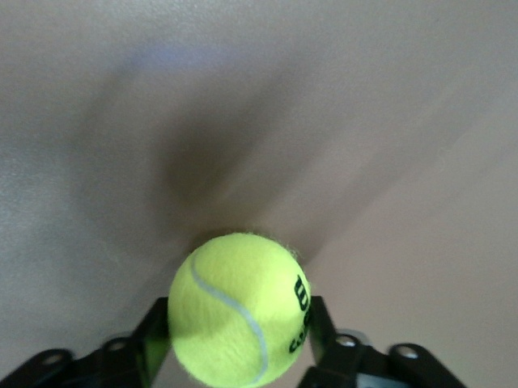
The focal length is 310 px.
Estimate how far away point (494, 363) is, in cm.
31.2
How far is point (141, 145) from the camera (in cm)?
13.8
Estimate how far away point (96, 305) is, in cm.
16.5
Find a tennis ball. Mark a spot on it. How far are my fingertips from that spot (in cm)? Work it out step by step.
Where the fingertips would meet: pixel (240, 309), depth ≈ 16.4 cm
Tennis ball: pixel (238, 307), depth ≈ 12.3 cm
Ahead = object depth − fingertip depth = 12.3 − 16.4 = -4.1 cm
Right of the fingertips ≈ 0.2 cm
Down from the fingertips ≈ -1.5 cm
Straight-line distance = √(ahead² + right² + down²) = √((-4.1)² + 0.2² + (-1.5)²) = 4.4 cm
